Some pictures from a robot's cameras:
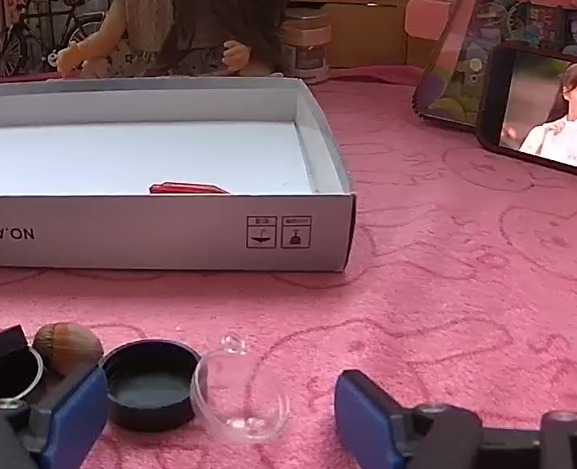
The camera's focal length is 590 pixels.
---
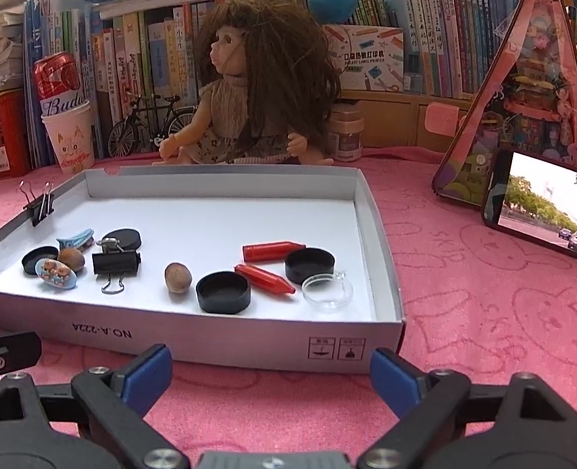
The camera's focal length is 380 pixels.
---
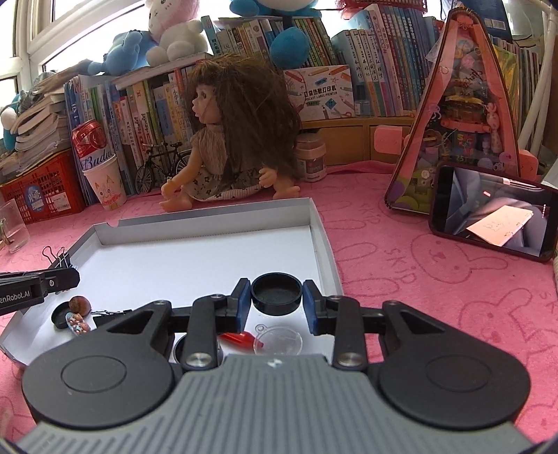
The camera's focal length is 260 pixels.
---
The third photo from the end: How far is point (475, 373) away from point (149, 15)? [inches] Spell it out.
Eighteen inches.
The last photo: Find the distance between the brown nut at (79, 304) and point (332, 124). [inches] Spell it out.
Seventeen inches.
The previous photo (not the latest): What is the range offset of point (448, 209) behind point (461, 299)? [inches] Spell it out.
Five inches.
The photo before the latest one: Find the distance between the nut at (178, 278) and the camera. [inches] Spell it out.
Nine inches.
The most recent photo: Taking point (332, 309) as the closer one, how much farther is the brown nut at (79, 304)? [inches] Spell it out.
Four inches.
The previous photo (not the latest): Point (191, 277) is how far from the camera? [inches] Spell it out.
Ten inches.
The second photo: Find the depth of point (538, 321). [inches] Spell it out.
Eight inches.
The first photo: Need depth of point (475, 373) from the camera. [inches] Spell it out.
Eight inches.
